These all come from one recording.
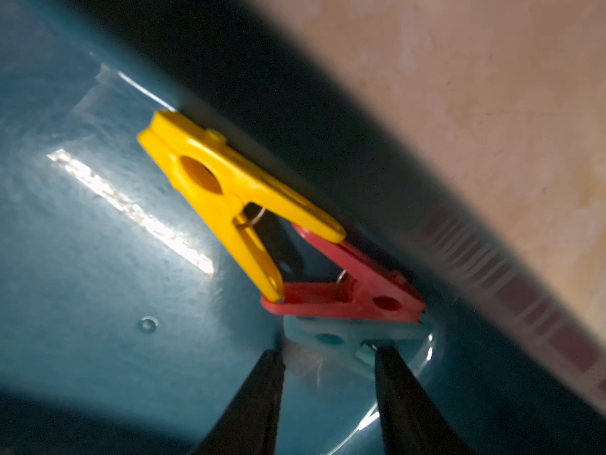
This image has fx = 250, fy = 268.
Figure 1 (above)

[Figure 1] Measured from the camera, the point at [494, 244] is 99 millimetres away.
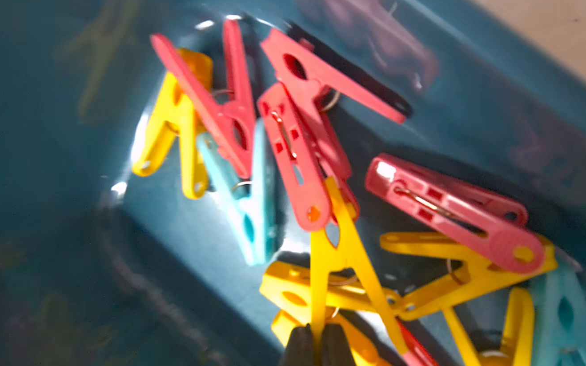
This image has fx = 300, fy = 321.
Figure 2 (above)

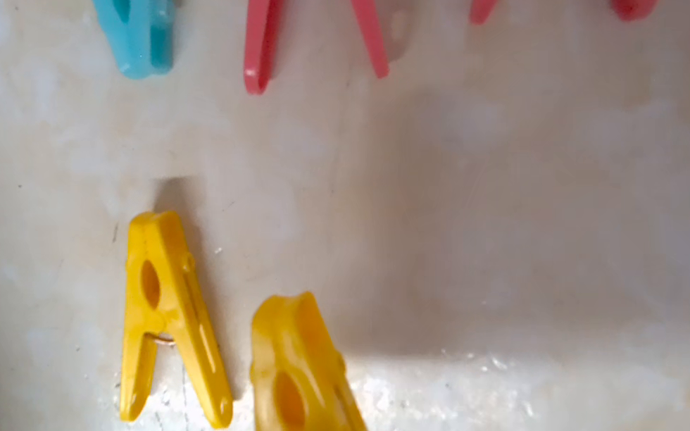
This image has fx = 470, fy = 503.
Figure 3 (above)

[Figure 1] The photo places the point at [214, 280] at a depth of 89 millimetres.
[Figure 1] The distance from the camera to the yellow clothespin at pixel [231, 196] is 68 millimetres.
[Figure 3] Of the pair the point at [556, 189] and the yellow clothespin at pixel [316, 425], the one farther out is the point at [556, 189].
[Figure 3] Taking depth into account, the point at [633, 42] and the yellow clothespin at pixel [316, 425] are 93 millimetres apart.
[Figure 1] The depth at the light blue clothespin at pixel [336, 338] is 98 millimetres.
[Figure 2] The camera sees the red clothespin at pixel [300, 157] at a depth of 101 millimetres.
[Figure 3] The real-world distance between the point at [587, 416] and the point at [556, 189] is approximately 53 millimetres.
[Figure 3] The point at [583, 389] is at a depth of 121 millimetres.
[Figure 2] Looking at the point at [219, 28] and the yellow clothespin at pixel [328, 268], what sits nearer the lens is the yellow clothespin at pixel [328, 268].
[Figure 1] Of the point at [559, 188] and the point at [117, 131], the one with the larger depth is the point at [559, 188].
